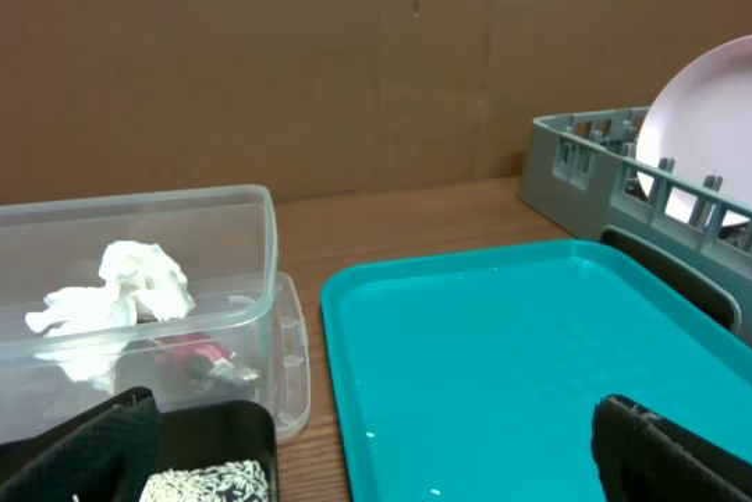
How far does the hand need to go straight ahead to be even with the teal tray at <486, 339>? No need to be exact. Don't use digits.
Twenty-two centimetres.
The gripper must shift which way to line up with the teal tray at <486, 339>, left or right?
Right.
